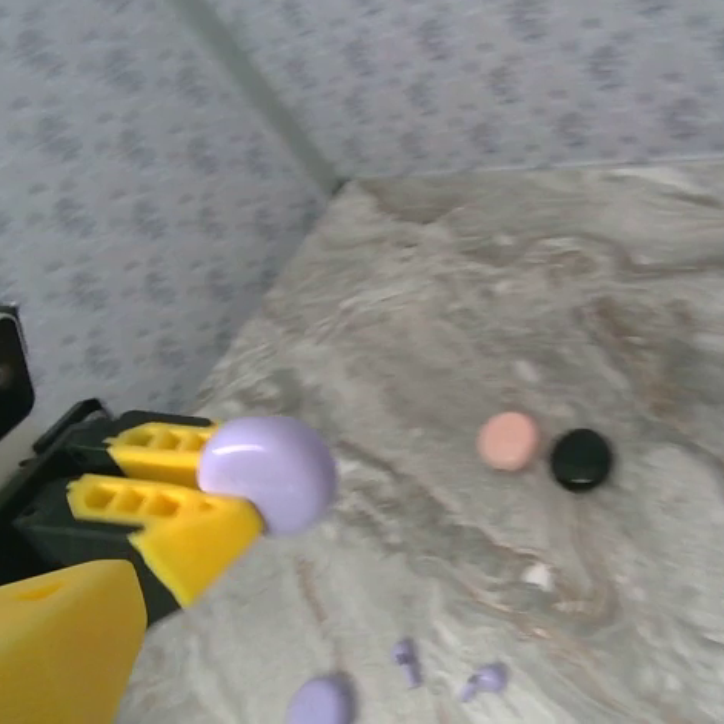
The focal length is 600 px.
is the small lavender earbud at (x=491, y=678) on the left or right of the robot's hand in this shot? right
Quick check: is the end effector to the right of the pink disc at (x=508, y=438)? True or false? false
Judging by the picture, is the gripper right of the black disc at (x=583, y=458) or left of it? left
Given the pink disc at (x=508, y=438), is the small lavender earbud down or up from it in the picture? down
